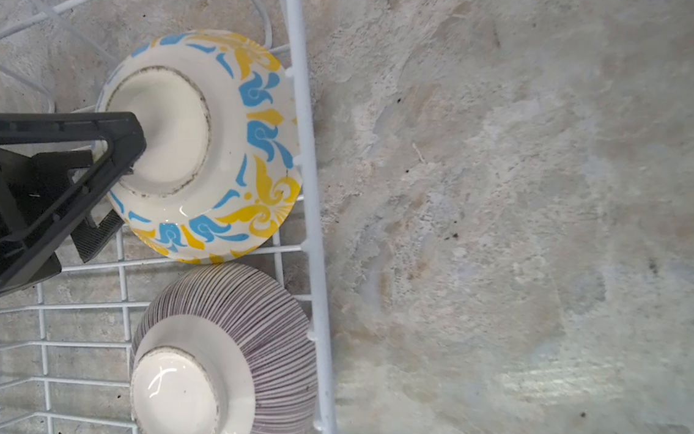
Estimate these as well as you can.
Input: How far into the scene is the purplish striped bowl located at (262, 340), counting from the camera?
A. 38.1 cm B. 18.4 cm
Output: B.
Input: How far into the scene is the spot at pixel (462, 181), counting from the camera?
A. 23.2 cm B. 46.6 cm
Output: A.
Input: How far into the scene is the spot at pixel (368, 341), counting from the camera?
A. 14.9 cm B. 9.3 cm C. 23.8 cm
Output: C.
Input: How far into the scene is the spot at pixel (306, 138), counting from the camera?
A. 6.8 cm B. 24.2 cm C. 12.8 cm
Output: C.
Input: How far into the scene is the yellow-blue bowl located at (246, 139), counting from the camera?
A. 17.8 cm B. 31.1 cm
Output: A.
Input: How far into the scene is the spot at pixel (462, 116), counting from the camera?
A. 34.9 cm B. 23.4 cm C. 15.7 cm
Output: B.
